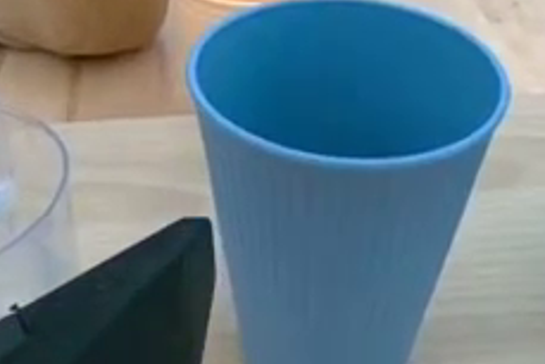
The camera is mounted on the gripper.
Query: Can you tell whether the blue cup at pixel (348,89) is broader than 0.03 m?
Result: Yep
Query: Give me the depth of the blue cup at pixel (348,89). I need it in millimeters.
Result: Around 242 mm
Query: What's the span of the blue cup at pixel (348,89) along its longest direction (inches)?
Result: Around 4.5 in
